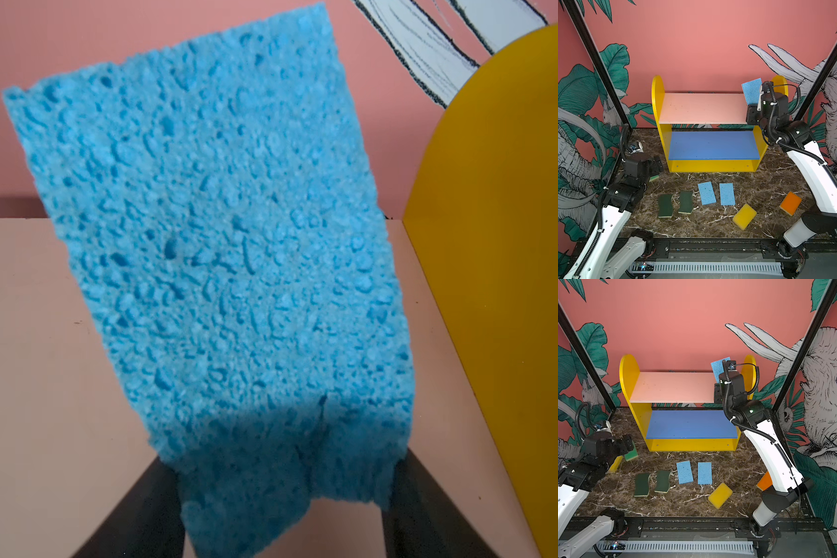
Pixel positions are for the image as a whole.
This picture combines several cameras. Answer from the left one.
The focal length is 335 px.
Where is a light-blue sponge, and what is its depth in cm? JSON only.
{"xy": [211, 251], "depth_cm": 7.0}
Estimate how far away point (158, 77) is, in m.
0.065
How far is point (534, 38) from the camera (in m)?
0.125
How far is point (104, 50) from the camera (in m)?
0.361
